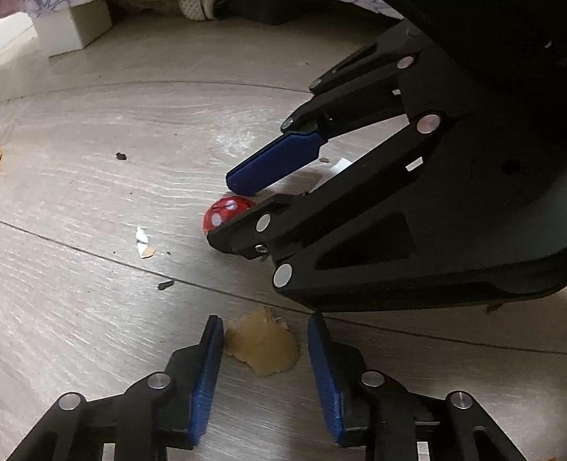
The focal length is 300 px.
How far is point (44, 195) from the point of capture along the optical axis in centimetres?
16.9

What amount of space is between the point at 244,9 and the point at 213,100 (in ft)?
0.62

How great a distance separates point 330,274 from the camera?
0.07 metres

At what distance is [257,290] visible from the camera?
0.14 meters

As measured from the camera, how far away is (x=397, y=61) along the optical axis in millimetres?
96

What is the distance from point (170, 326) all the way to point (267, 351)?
4.7cm

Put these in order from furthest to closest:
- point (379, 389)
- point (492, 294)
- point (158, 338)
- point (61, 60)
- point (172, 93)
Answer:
1. point (61, 60)
2. point (172, 93)
3. point (158, 338)
4. point (379, 389)
5. point (492, 294)

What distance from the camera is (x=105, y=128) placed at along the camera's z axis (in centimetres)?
20.5

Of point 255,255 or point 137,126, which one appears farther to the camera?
point 137,126

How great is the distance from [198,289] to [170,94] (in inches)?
6.90

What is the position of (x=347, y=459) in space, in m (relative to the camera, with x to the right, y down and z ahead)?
(0.029, 0.096, 0.100)

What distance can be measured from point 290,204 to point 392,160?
4.3cm

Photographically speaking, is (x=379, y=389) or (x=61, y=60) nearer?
(x=379, y=389)

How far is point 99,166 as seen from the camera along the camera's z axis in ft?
0.60

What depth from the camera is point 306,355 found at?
0.12 metres

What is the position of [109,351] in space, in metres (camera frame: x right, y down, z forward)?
(-0.083, 0.057, 0.120)

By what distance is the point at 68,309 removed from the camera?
0.423 feet

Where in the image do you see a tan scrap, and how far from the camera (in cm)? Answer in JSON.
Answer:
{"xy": [264, 346], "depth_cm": 12.3}
